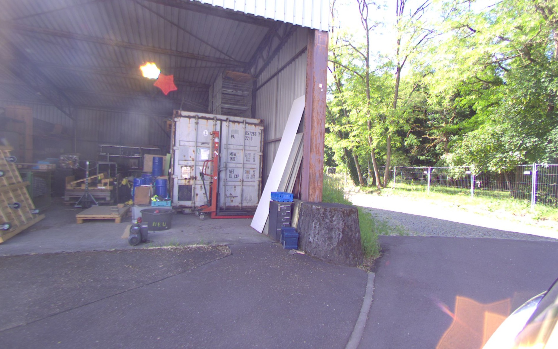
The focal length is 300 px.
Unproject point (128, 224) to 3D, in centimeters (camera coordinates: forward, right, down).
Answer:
(594, -303, 97)

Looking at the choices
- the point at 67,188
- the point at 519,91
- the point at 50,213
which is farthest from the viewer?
the point at 519,91

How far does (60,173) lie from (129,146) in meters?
7.21

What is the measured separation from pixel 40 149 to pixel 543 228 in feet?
63.4

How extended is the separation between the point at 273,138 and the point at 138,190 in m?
3.55

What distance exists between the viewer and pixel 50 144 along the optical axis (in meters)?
14.6

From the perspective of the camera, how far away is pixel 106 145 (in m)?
16.0

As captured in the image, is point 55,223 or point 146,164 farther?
point 146,164

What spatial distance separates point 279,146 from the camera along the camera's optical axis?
6.82 metres

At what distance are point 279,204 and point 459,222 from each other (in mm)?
6719

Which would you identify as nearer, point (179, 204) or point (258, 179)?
point (179, 204)

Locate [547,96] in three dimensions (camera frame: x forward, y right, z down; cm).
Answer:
(1335, 1203, -339)

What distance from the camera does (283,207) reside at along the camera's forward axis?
5.37 metres

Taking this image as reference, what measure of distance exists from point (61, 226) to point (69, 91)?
36.4ft

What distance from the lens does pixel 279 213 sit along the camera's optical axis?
5331 millimetres

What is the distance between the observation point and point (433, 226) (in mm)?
8220

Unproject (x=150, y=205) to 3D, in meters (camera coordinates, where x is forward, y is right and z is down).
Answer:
(6.37, -2.76, 0.63)

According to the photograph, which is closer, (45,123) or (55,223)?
(55,223)

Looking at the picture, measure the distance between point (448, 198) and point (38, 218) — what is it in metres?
17.2

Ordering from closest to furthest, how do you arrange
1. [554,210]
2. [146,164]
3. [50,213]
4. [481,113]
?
[50,213] → [146,164] → [554,210] → [481,113]

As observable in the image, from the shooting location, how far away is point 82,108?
16426 mm

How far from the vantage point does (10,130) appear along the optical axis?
10604mm

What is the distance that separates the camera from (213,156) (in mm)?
7341
